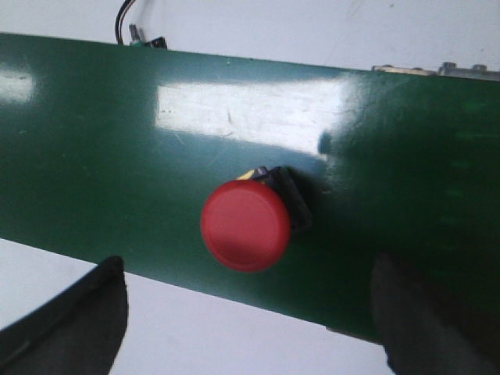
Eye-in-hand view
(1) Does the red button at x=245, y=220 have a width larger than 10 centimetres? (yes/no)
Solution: No.
